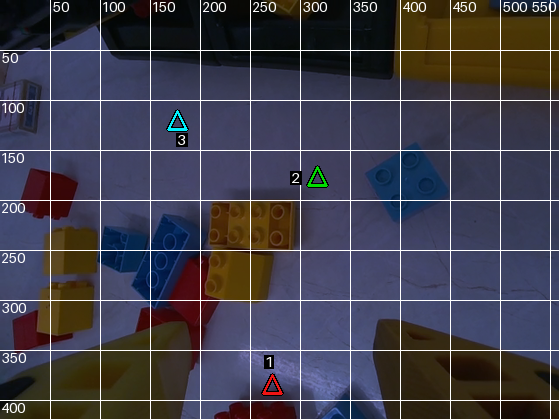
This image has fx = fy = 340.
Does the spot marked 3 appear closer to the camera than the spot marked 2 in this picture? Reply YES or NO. NO.
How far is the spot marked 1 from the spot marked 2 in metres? 0.141 m.
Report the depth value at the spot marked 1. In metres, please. 0.226 m.
